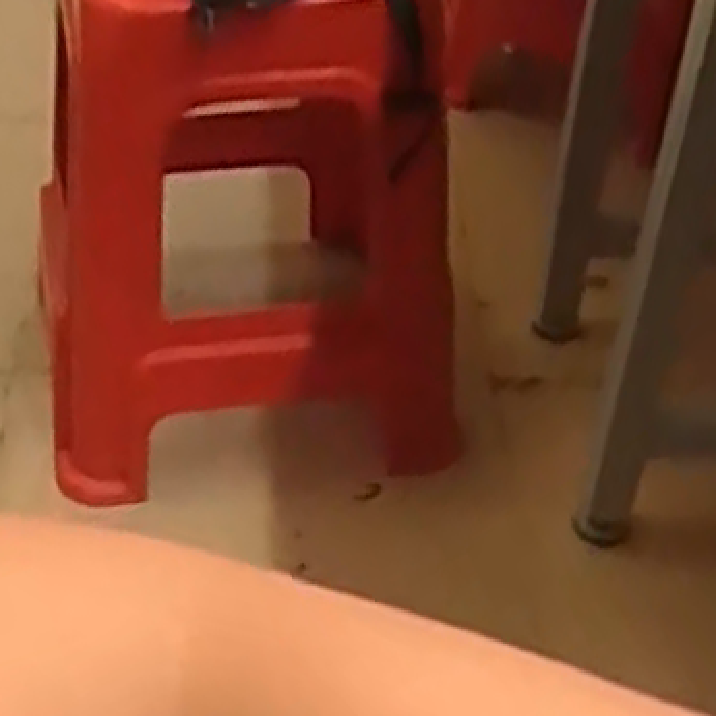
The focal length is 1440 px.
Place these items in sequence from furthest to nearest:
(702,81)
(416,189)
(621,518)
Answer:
(621,518)
(416,189)
(702,81)

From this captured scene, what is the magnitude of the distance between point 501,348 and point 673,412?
403 millimetres

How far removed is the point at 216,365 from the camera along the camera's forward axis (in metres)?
1.446

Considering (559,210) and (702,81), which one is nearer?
(702,81)

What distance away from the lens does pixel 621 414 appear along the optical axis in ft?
4.689

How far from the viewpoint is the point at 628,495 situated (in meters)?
1.503

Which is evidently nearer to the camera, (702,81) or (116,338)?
(702,81)

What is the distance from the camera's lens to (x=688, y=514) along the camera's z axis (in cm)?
152.9

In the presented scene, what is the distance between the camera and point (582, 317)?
68.85 inches

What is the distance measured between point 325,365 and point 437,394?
13.3cm

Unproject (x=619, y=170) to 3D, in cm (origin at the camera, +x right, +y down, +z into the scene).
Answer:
(26.7, -19.1, 150.3)

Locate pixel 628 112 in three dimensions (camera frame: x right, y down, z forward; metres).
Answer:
(0.266, -0.242, 1.456)

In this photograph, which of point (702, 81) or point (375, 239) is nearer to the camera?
point (702, 81)

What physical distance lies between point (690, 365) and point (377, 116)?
378 mm

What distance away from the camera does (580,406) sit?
1616 millimetres

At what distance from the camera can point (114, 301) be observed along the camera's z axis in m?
1.400

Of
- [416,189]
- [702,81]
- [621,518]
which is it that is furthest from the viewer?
[621,518]

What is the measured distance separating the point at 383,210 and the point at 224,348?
8.74 inches

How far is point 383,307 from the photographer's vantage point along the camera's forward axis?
4.534 ft

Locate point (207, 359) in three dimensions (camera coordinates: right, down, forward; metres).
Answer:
(-0.150, 0.001, 1.431)

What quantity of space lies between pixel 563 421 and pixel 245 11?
599 millimetres

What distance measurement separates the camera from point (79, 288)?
4.728 feet

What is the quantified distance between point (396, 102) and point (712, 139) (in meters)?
0.291
